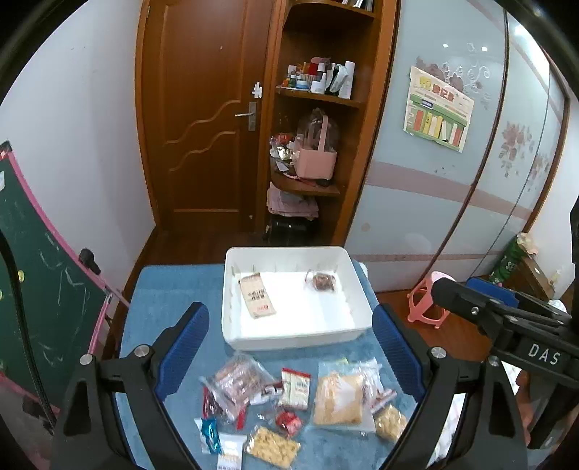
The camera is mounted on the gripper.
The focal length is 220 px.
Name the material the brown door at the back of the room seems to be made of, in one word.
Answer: Wood
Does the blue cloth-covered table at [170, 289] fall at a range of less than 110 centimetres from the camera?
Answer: Yes
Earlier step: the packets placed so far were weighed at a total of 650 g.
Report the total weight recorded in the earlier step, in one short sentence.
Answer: The total weight recorded was 650 g.
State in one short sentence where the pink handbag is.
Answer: The pink handbag is on a shelf of the wooden shelving unit beside the door.
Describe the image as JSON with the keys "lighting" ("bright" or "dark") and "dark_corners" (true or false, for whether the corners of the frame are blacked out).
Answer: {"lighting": "bright", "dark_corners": true}
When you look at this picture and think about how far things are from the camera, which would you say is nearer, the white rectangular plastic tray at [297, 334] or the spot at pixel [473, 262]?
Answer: The white rectangular plastic tray at [297, 334]
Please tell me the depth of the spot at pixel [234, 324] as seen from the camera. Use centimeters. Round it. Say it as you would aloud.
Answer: Forty-seven centimetres
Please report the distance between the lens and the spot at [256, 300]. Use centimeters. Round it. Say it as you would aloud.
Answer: Fifty-two centimetres
